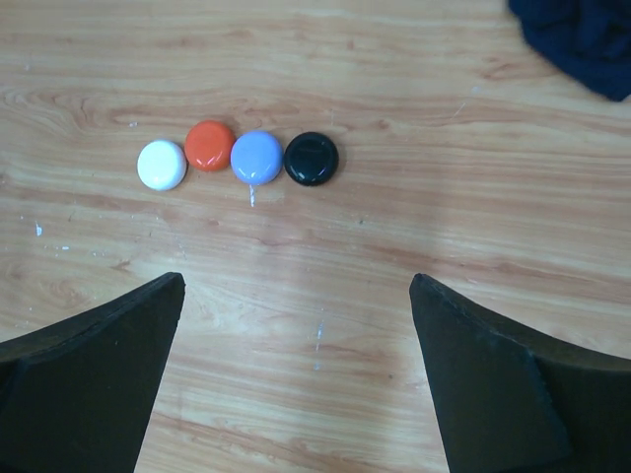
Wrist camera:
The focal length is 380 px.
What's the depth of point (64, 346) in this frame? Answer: Around 3.2 in
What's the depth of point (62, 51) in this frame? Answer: Around 16.9 in
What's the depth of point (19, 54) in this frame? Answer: Around 17.5 in
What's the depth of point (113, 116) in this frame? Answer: Around 16.1 in
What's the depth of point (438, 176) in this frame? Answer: Around 13.0 in
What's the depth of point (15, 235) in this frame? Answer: Around 16.8 in
